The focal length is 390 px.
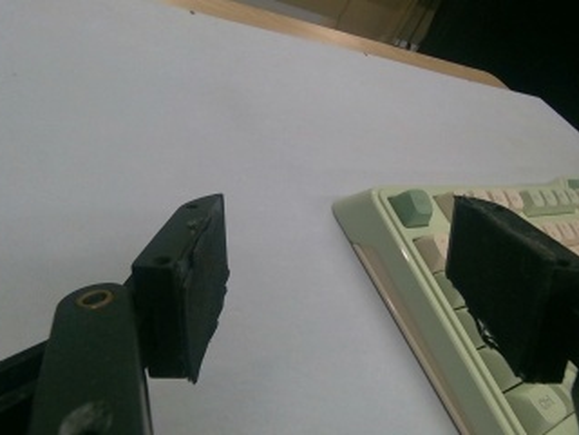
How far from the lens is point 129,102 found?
22.1cm

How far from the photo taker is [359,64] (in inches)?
16.18

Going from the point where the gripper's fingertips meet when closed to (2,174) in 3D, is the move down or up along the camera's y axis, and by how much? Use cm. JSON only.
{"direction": "up", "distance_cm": 1.9}

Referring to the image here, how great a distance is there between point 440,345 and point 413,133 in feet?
0.74

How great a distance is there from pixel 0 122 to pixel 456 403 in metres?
0.23

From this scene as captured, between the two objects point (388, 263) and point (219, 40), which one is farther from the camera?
point (219, 40)

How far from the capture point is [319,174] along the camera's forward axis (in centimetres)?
25.0

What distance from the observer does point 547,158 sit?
1.498ft

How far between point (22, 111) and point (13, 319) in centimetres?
10.7

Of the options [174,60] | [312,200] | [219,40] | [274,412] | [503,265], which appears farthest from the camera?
[219,40]

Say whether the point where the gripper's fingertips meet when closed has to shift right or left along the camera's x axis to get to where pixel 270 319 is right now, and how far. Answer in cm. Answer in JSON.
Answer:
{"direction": "left", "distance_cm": 2.0}

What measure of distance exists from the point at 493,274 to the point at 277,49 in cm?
31.6

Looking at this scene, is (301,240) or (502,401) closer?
(502,401)

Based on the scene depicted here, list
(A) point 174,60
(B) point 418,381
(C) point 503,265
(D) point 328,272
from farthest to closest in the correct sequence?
(A) point 174,60 → (D) point 328,272 → (B) point 418,381 → (C) point 503,265

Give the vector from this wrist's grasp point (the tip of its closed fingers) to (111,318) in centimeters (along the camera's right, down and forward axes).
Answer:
(-4.2, 1.4, -4.7)

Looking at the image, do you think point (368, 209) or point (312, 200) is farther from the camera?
point (312, 200)

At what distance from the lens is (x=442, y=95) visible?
0.45 metres

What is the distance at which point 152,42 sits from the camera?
273mm

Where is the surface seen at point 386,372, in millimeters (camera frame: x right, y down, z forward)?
(42, 68, 170)

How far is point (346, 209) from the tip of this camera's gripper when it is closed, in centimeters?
11.2

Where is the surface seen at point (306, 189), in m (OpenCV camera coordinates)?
(0.010, -0.017, 0.234)

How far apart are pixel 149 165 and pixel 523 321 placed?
0.17 meters

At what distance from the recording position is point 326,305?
182 millimetres

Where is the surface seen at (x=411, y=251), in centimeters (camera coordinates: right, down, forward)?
(6.0, 1.6, 19.0)

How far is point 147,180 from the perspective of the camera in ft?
0.62

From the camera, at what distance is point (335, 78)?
35.9 centimetres

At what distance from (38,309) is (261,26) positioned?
36.2 cm
